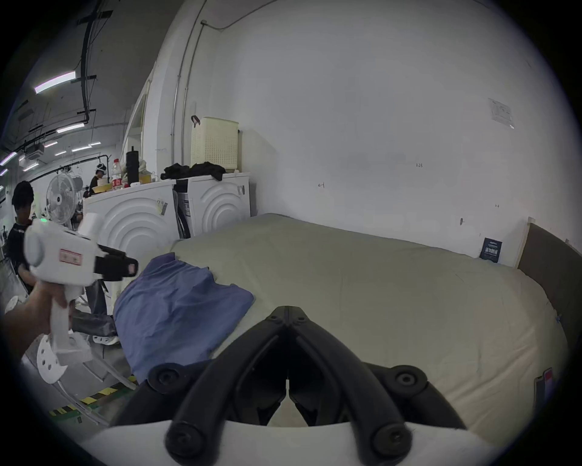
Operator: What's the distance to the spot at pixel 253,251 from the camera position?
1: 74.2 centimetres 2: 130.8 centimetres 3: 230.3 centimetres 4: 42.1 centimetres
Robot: 1
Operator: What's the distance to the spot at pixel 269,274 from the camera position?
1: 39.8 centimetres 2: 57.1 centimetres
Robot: 2
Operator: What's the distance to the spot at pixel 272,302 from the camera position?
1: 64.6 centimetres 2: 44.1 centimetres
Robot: 2
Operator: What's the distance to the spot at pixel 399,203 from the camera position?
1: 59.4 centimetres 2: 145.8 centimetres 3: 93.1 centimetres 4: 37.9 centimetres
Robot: 3
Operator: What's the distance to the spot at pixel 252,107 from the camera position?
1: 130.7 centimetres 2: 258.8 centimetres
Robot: 1
